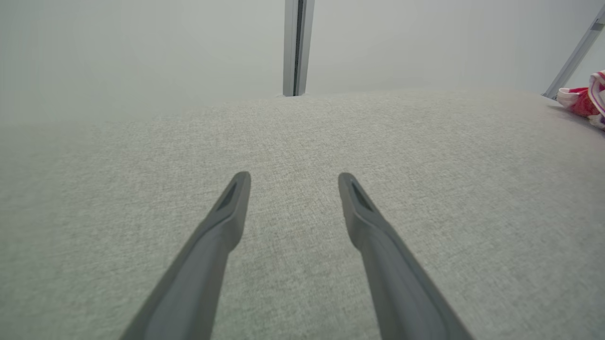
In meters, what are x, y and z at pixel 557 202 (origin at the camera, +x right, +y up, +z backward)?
(0.194, -0.033, -0.170)

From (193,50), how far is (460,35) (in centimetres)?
71.9

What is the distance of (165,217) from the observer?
0.140 metres

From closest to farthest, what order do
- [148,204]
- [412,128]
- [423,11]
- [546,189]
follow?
1. [148,204]
2. [546,189]
3. [412,128]
4. [423,11]

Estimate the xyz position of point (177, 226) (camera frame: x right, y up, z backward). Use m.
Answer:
(-0.075, -0.039, -0.136)

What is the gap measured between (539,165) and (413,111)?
129 millimetres

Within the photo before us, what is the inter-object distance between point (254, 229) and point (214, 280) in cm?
7.2

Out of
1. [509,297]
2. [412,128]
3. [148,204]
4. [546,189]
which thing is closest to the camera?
[509,297]

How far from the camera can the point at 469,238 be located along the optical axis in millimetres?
141

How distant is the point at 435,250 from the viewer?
0.437 ft

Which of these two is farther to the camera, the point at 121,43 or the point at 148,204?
the point at 121,43

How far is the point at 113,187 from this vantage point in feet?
0.521

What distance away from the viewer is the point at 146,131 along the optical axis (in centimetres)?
22.7

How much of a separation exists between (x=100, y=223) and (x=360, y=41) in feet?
2.105

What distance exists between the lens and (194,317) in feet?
0.175

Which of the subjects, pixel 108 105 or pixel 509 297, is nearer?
pixel 509 297

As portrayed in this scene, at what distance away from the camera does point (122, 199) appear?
0.150 meters

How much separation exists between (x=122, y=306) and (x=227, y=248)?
74 millimetres

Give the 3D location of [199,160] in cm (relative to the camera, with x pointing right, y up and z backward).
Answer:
(-8.4, 0.0, -18.7)

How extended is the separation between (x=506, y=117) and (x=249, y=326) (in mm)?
358

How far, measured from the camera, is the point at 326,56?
60.4cm

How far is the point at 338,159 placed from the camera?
19.4 centimetres

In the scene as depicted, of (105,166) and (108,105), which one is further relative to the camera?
(108,105)
